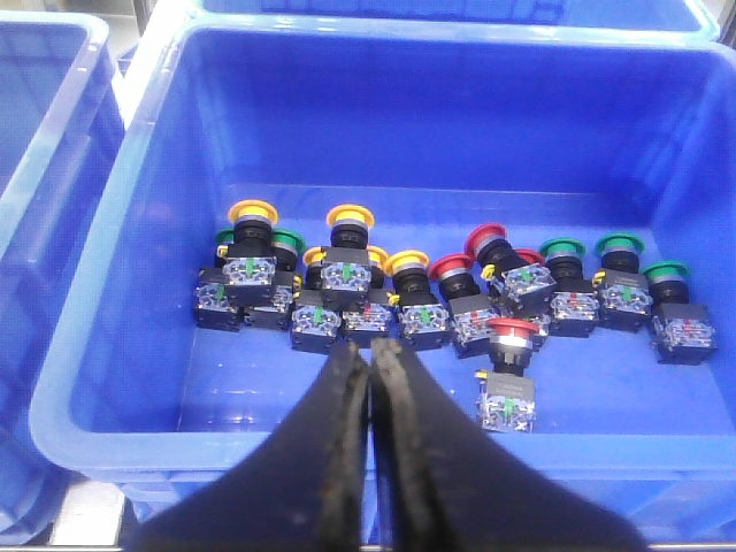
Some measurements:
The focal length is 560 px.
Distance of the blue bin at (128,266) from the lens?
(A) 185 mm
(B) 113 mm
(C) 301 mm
C
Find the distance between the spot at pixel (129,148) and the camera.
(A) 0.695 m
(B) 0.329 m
B
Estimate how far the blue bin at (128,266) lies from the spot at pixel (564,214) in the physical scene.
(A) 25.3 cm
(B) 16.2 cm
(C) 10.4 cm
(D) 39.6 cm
D
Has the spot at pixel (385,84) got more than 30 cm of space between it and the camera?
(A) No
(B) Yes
B
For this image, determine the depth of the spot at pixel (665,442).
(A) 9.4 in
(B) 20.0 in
A
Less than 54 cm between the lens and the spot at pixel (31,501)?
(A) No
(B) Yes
B
